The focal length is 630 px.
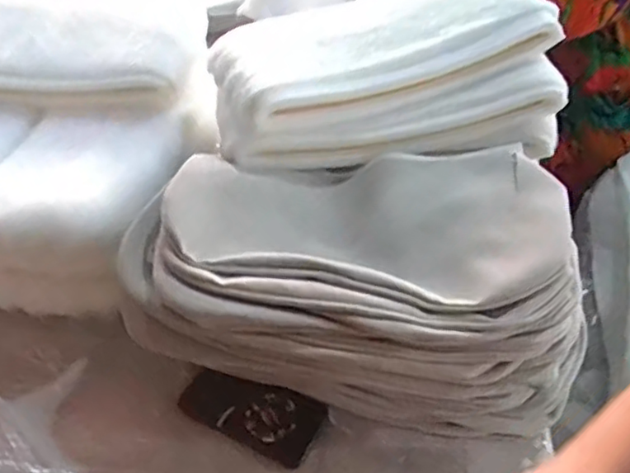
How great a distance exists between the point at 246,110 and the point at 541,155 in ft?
1.379

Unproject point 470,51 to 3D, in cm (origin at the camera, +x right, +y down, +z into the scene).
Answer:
(20.5, -24.3, 82.8)

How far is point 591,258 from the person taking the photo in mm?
1204

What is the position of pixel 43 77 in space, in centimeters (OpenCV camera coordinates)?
(-39.6, -23.2, 92.3)

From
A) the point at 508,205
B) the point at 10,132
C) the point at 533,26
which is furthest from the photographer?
the point at 10,132

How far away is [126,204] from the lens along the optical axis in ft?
2.443

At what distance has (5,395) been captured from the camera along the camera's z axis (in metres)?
0.778

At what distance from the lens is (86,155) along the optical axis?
833 millimetres

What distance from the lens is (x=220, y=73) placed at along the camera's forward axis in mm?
826

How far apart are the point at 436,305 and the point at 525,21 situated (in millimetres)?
429

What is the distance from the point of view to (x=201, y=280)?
2.125ft

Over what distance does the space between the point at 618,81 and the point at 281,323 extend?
1005mm

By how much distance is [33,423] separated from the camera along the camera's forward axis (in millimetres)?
734

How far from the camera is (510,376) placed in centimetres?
60.1

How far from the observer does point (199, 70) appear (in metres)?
0.900

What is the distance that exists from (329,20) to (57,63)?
40.3 cm

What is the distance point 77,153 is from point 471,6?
55.6 centimetres

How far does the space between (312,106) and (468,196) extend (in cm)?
22.9

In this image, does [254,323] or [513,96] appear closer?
[254,323]

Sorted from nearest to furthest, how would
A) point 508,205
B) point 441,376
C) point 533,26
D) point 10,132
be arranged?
point 441,376, point 508,205, point 533,26, point 10,132

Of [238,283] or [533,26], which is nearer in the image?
[238,283]

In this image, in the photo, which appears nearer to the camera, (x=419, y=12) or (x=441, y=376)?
(x=441, y=376)

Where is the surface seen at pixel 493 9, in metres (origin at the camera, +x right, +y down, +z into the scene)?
(0.232, -0.295, 0.818)
